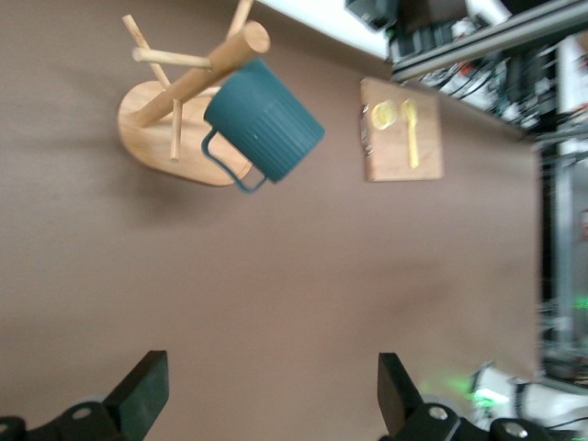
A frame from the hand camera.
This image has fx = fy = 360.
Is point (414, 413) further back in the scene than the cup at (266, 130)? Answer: No
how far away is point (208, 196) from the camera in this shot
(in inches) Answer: 22.5 inches
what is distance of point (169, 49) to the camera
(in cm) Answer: 53.3 centimeters
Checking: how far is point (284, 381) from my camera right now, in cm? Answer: 66.6 centimeters
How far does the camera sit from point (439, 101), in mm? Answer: 1064 millimeters
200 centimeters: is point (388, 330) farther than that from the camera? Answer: No
